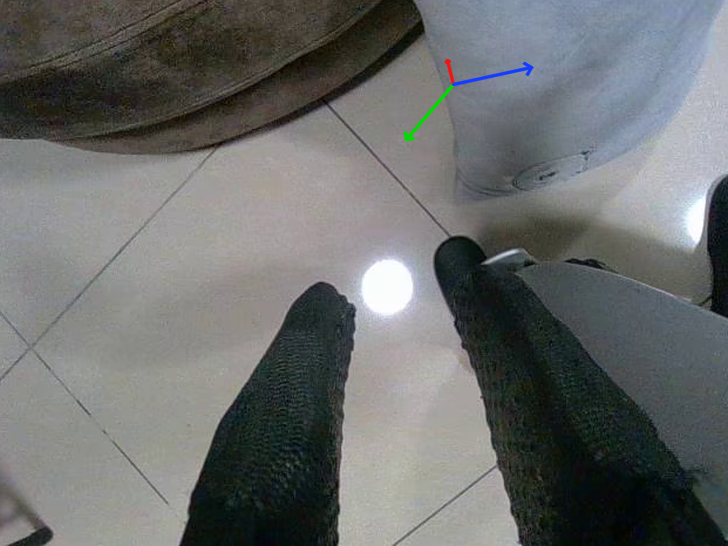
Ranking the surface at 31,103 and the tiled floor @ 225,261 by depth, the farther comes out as the tiled floor @ 225,261.
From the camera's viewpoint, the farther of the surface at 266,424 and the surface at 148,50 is the surface at 148,50.
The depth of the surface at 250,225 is 64.0 cm.
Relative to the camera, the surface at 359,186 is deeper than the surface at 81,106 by 27.5 cm.
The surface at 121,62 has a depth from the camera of 30.5 cm.
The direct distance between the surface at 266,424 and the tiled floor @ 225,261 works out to 61.6 cm.
